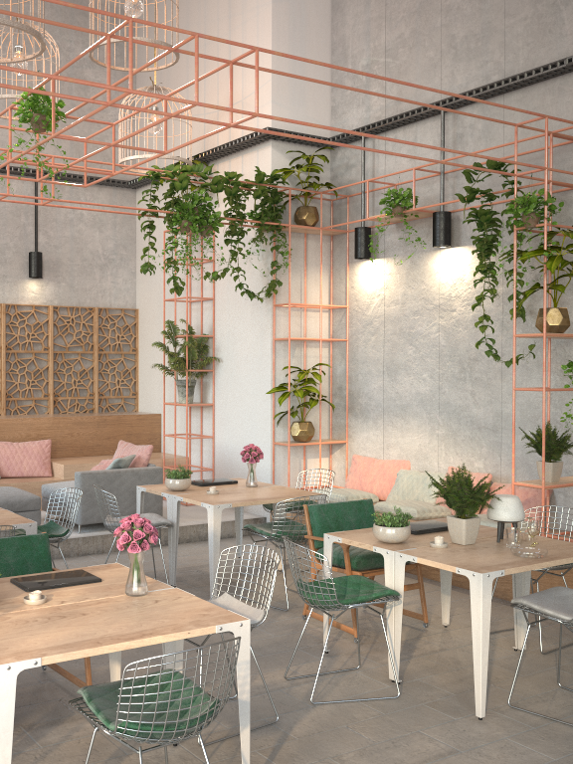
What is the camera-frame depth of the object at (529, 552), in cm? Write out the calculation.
Edge pixels: (511, 551), (548, 553)
Physical size across the line of sight ≈ 22.4 cm
Size in pixels = √((548 − 511)² + (553 − 551)²) = 37 px
Focal length ≈ 880 px
Depth = focal length × physical size / size in pixels = 880 × 22.4 / 37 = 532.8 cm
